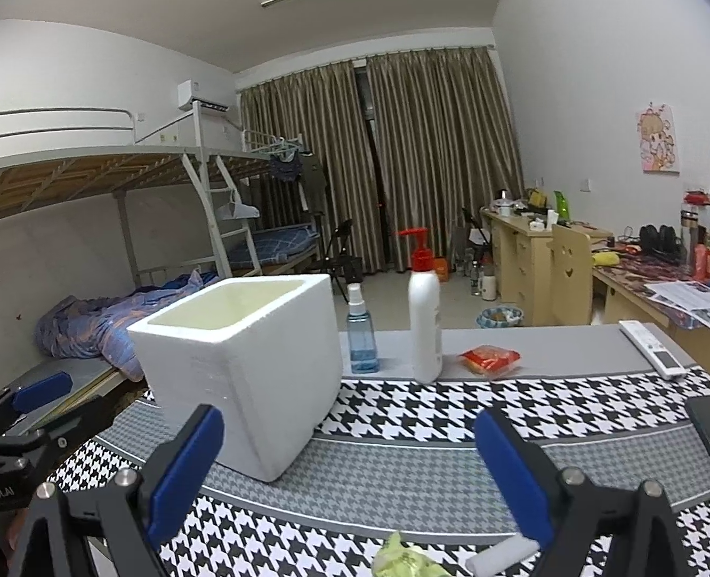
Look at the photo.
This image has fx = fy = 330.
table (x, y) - (401, 461)
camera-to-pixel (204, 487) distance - 26.3 cm
